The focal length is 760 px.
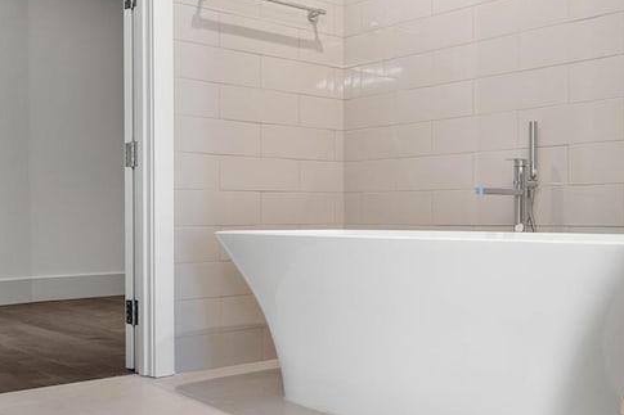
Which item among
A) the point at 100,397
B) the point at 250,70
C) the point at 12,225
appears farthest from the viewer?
the point at 12,225

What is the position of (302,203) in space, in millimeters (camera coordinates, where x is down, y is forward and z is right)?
(-19, 3886, -45)

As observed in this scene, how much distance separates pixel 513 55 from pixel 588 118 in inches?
18.3

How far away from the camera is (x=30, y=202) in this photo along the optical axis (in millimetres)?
6134

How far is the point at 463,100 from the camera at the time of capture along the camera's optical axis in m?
3.43

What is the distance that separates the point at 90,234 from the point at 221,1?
3.42m

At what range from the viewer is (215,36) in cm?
357

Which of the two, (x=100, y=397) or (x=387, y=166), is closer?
(x=100, y=397)

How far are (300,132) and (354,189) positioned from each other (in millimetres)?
427

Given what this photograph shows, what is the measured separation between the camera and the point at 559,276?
1.91 meters

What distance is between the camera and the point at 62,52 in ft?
20.8

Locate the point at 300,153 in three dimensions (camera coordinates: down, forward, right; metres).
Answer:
(-0.27, 3.88, -0.06)

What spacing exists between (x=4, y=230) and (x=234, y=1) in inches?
128

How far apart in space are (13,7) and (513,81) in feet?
14.4

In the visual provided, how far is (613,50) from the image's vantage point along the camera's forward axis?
9.39 feet

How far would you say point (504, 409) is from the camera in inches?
83.4

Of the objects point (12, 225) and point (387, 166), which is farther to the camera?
point (12, 225)

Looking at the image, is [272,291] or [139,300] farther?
[139,300]

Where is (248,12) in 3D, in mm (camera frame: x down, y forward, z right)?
(-939, 3702, -301)

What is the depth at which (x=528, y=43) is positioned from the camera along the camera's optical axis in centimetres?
316

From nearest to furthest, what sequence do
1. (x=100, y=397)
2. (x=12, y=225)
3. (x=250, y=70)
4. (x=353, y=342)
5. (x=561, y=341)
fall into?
(x=561, y=341)
(x=353, y=342)
(x=100, y=397)
(x=250, y=70)
(x=12, y=225)

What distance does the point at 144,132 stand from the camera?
11.0ft

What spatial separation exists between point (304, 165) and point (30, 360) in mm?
1651
